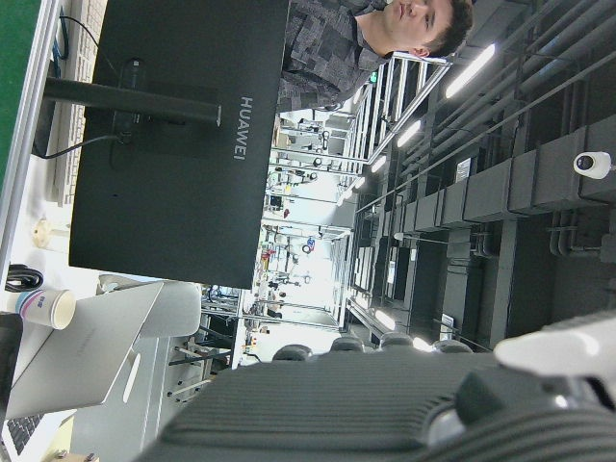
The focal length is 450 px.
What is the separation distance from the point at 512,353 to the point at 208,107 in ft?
2.13

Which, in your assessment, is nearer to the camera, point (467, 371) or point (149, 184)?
point (467, 371)

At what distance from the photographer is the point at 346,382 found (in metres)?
0.10

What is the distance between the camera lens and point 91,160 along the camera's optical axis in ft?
2.38

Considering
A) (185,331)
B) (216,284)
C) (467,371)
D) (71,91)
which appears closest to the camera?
(467,371)

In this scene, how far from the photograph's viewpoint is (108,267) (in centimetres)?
72.9

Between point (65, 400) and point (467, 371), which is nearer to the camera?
point (467, 371)

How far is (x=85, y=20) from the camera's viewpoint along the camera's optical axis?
0.82 metres

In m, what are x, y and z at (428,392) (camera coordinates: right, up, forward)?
(0.025, -0.033, 0.095)

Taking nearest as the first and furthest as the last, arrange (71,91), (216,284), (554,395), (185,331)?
(554,395), (71,91), (216,284), (185,331)

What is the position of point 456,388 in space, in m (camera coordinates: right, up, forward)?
(0.031, -0.033, 0.094)

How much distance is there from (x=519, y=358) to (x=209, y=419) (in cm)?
6.2

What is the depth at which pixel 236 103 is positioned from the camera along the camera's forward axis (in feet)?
2.38

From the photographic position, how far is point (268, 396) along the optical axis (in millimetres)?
95

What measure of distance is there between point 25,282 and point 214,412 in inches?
31.64

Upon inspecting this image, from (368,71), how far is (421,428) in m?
1.34

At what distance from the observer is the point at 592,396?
79 millimetres

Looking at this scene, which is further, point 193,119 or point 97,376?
point 97,376

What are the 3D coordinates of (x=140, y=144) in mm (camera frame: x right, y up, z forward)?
(-274, 145, 723)

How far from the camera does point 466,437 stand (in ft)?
0.23

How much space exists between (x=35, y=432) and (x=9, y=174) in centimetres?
64.6

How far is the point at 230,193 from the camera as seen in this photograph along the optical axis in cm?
72.3
